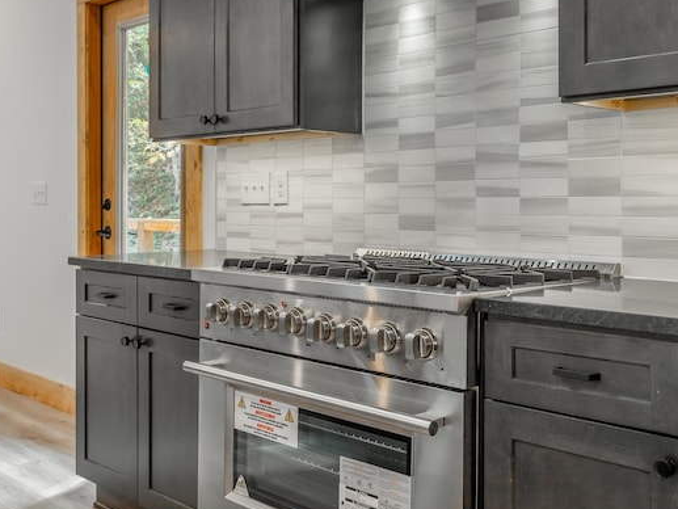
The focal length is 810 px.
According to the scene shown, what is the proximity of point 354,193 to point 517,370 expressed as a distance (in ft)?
4.30

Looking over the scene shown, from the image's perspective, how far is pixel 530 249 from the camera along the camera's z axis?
232cm

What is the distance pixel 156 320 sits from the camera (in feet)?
8.18

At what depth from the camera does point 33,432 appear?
3.73 metres

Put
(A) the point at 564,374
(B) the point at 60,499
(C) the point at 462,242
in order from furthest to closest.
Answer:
1. (B) the point at 60,499
2. (C) the point at 462,242
3. (A) the point at 564,374

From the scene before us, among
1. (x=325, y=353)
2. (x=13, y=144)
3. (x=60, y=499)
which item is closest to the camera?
(x=325, y=353)

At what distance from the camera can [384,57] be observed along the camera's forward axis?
266cm

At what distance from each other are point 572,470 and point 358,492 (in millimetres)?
547

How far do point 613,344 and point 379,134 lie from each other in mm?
1407

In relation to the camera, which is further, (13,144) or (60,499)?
(13,144)

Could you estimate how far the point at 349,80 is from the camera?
2.69 m

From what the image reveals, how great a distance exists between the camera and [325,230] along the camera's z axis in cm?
290

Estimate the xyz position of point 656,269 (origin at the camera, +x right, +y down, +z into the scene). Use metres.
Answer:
(0.80, 0.04, 2.07)

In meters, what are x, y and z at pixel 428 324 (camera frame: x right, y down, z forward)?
(0.19, 0.15, 1.70)

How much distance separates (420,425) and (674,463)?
490 mm

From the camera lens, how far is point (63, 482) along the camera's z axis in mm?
3089

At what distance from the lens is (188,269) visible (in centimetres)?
235

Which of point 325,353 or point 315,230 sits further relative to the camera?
point 315,230

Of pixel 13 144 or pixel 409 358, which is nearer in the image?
pixel 409 358

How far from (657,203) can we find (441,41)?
2.75ft

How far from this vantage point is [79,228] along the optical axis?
3.97 m

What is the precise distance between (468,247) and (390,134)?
475 millimetres

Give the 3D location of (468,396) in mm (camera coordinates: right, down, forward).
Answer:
(263, 289, 1653)
